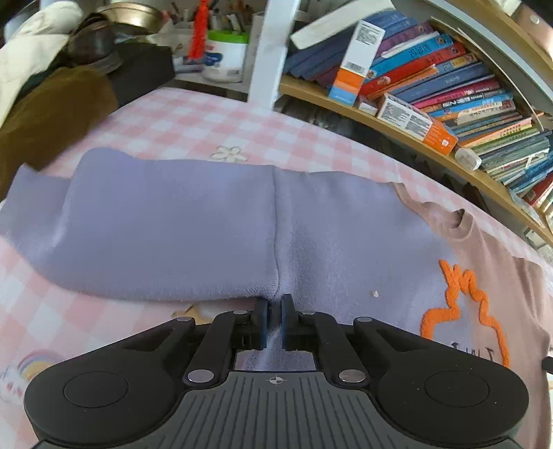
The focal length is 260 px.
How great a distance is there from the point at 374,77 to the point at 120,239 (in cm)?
42.9

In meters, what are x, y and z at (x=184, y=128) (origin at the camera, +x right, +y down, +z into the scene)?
(-0.115, -0.135, 0.284)

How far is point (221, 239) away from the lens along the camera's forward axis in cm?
17.6

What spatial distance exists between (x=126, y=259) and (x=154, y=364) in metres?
0.12

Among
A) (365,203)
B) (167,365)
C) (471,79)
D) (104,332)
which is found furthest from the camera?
(471,79)

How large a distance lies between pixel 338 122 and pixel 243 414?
0.50 m

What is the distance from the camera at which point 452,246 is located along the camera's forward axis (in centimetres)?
23.9

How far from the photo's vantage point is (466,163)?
1.141 feet

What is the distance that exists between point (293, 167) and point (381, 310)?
176 millimetres

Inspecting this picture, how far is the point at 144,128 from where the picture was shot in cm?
26.9

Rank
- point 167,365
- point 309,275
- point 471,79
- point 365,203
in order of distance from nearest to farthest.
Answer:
point 167,365
point 309,275
point 365,203
point 471,79

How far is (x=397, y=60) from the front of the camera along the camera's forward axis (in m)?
0.32

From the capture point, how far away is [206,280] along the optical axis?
0.506ft

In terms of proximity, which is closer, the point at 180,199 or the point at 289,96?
the point at 180,199

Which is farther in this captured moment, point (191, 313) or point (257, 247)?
point (257, 247)

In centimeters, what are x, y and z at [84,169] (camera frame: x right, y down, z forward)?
(-16.6, -6.0, 17.0)

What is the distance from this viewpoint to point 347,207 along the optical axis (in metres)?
0.22

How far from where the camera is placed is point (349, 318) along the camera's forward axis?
161 mm

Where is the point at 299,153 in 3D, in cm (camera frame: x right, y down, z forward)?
(2.6, -10.2, 29.8)

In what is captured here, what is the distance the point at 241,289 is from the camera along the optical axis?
153 mm

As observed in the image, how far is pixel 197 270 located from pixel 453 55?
1.593 ft

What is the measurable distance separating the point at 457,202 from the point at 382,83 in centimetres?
23.4

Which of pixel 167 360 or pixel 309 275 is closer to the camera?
pixel 167 360
